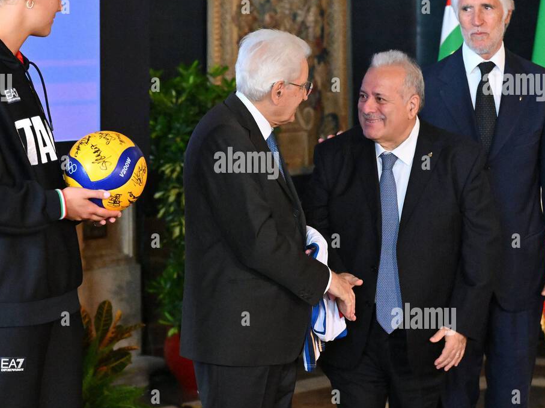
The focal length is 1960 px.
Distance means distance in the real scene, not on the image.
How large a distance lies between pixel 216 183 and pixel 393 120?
0.81m

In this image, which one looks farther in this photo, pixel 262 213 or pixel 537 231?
pixel 537 231

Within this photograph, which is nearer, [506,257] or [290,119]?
[290,119]

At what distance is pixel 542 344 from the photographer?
1288cm

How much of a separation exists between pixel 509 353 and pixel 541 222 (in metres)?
0.48

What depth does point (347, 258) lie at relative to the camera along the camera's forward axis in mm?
6185

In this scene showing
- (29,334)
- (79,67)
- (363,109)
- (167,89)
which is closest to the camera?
(29,334)

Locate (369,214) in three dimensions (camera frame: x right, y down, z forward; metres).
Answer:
(0.30, 0.03, 6.13)

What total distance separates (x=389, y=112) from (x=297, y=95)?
46cm

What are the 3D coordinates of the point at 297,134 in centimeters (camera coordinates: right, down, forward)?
(17, -46, 1288)

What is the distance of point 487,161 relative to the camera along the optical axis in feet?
22.7

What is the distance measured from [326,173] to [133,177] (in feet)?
3.88

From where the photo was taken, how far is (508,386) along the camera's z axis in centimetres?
702

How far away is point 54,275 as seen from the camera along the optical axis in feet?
16.7

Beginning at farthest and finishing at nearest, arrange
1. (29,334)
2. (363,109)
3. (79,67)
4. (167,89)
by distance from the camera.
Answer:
1. (167,89)
2. (79,67)
3. (363,109)
4. (29,334)

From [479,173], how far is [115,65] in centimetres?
291

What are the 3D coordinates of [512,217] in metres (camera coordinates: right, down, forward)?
(0.84, 0.05, 6.88)

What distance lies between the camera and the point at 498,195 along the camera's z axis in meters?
6.87

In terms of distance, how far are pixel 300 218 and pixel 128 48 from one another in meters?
3.20

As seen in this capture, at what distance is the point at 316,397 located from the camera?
10675mm

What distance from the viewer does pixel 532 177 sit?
22.6 feet

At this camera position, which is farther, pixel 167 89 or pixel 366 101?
pixel 167 89

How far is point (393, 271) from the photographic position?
607 cm
